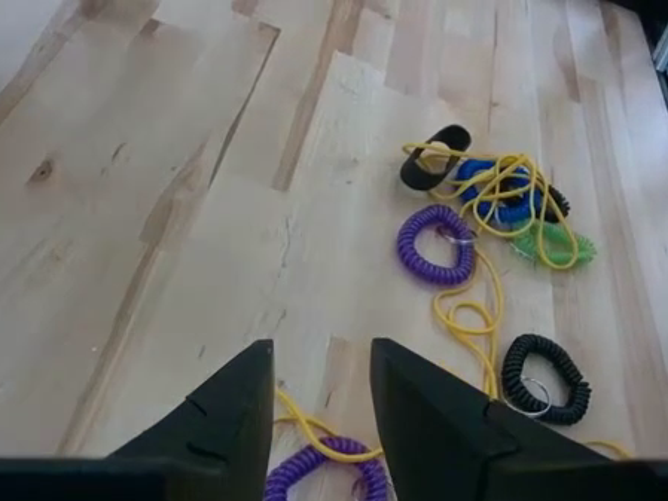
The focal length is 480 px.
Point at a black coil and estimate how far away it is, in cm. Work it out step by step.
Position in the image: (564, 415)
Endpoints: (505, 359), (588, 401)
Apparent size = √((588 − 505)² + (401 − 359)²) = 93 px
Real size ≈ 4.7 cm
Depth = focal length × real size ÷ apparent size = 480 × 4.7 ÷ 93 = 24.3 cm
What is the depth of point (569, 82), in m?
0.436
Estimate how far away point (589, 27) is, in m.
0.501
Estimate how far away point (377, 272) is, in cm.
27.7
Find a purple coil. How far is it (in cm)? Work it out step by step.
Position in the image: (438, 214)
Endpoints: (410, 219), (468, 277)
Apparent size = √((468 − 410)² + (277 − 219)²) = 82 px
Real size ≈ 4.9 cm
Depth = focal length × real size ÷ apparent size = 480 × 4.9 ÷ 82 = 28.7 cm
